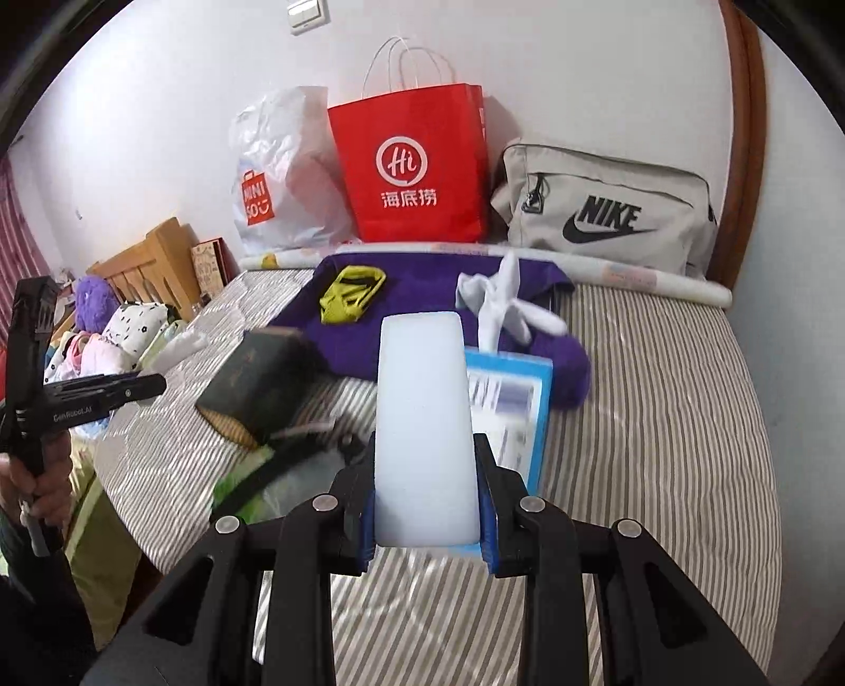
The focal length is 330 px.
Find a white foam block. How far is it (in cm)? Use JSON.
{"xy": [426, 482], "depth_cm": 8.7}
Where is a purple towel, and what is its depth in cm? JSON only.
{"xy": [421, 282], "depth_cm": 44.8}
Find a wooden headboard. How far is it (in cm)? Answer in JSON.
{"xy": [165, 282], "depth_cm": 88.2}
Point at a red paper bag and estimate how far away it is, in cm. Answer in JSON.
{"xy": [412, 151], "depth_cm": 42.0}
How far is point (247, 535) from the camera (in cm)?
6.3
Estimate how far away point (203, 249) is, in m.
0.792
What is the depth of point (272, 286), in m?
0.529
